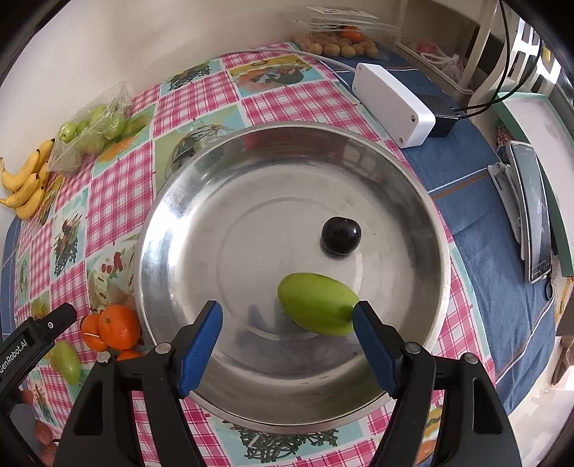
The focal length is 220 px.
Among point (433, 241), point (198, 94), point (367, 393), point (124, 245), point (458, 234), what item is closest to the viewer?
point (367, 393)

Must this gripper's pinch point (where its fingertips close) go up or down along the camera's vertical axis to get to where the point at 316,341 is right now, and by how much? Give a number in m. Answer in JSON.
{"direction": "down", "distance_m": 0.030}

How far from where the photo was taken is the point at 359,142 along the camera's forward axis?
6.11 inches

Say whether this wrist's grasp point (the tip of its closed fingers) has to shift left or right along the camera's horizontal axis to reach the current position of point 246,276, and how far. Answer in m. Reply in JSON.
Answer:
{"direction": "left", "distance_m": 0.031}

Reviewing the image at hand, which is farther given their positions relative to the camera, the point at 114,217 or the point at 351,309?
the point at 114,217

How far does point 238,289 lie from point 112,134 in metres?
0.304

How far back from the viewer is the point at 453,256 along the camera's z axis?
0.152m

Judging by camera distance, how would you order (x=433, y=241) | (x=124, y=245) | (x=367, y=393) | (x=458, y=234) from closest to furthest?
(x=367, y=393) < (x=433, y=241) < (x=458, y=234) < (x=124, y=245)

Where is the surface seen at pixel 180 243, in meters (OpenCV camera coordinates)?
(-0.088, -0.003, 0.169)

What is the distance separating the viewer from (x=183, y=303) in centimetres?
15.7

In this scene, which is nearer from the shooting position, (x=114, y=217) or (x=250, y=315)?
(x=250, y=315)

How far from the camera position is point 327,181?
0.179m

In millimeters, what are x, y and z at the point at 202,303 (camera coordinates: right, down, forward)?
(-65, 44, 158)

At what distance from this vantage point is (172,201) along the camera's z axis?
0.523ft

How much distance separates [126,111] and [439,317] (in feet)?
1.479

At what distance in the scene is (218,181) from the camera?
17.8cm

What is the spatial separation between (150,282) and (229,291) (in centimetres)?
6.3

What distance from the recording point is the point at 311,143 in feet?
0.559

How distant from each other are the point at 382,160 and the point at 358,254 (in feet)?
0.252

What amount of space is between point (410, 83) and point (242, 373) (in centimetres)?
42.0

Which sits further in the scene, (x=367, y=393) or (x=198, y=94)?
(x=198, y=94)

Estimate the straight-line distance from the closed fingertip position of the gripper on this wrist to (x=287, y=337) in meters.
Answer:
0.034

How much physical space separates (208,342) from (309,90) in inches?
10.94

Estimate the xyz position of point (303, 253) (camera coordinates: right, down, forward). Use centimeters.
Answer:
(1.3, 0.5, 16.6)

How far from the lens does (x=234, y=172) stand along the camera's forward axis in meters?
0.181

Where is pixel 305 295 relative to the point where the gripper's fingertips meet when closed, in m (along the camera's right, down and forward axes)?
(0.011, -0.008, -0.003)

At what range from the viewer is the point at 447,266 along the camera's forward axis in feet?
0.394
